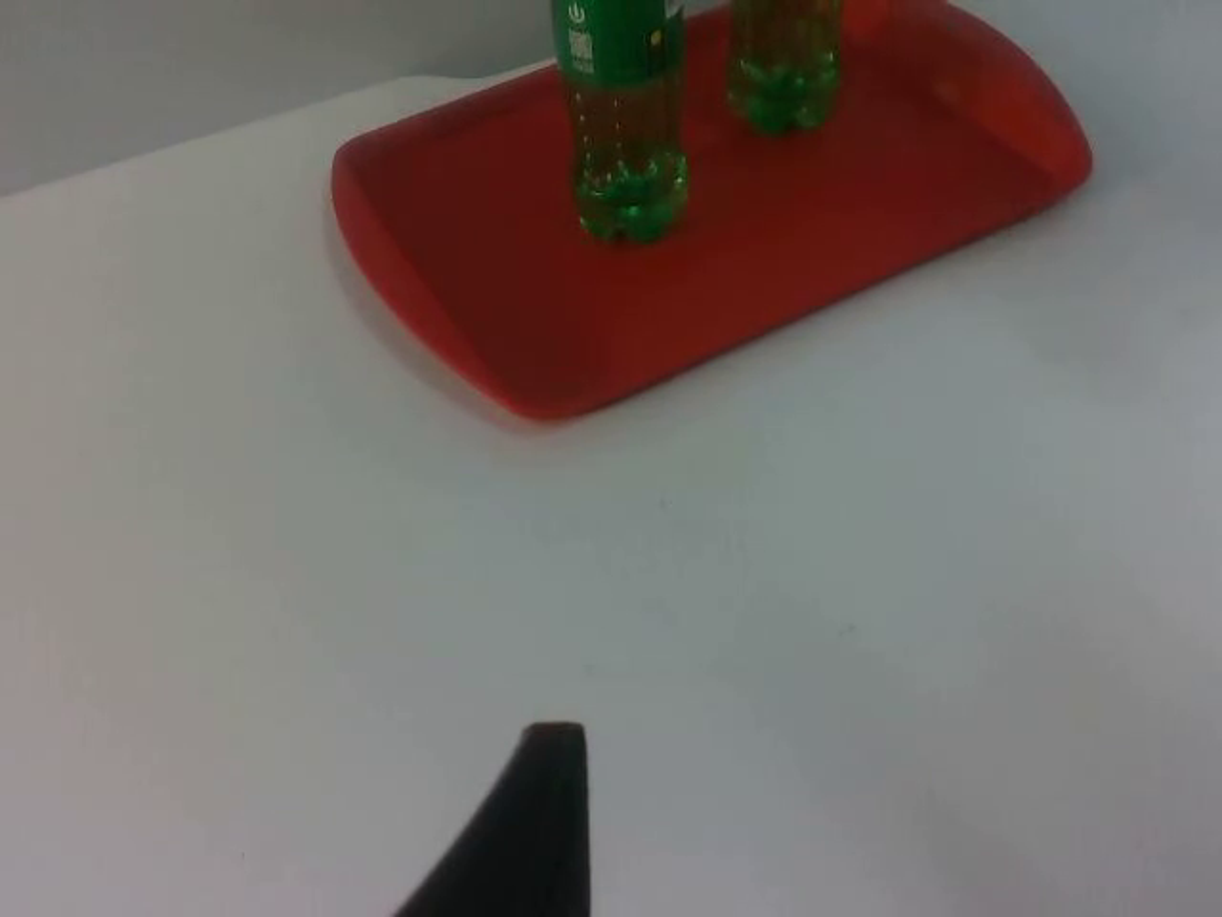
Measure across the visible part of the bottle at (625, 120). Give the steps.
True size: about 5.3 cm
Endpoints: (570, 122), (679, 119)
Size in pixels = sqrt((679 - 570)^2 + (122 - 119)^2) = 109 px
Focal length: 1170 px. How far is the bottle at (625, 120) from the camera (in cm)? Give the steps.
Distance = focal length * true size / size in pixels = 1170 * 5.3 / 109 = 56.9 cm
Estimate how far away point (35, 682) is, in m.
0.466
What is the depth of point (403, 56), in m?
0.728
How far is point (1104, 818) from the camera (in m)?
0.408
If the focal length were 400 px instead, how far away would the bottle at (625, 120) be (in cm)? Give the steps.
Distance = focal length * true size / size in pixels = 400 * 5.3 / 109 = 19.4 cm
